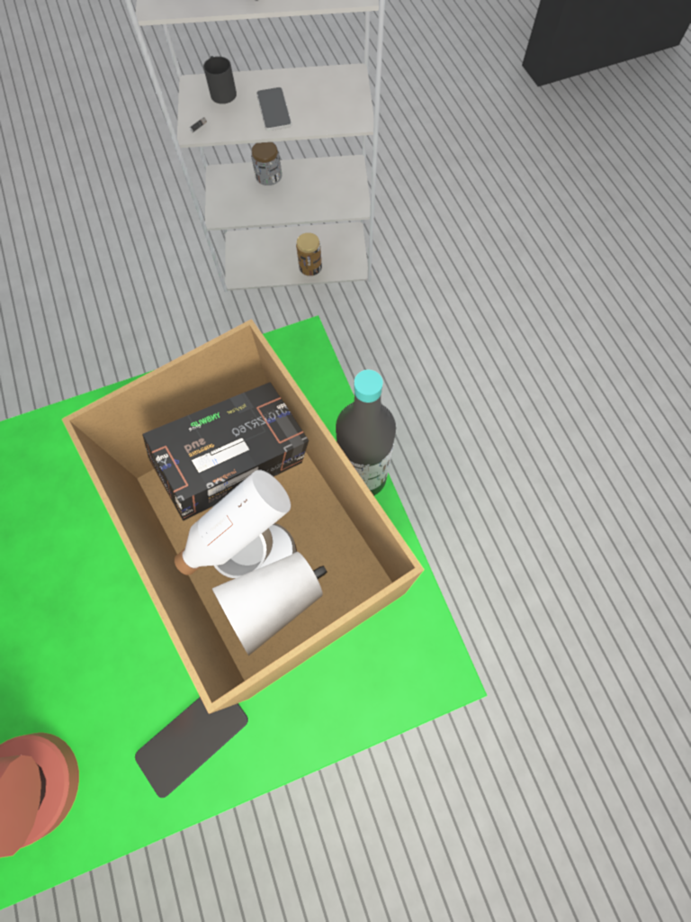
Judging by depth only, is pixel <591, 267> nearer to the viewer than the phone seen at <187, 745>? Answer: No.
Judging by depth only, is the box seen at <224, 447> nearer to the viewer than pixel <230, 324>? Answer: Yes.
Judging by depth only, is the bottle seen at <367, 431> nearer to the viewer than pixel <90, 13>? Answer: Yes.
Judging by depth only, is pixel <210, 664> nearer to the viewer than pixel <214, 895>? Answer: Yes.
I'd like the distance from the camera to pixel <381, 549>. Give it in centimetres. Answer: 71.6 centimeters.
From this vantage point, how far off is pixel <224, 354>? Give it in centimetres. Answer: 70.8 centimeters.
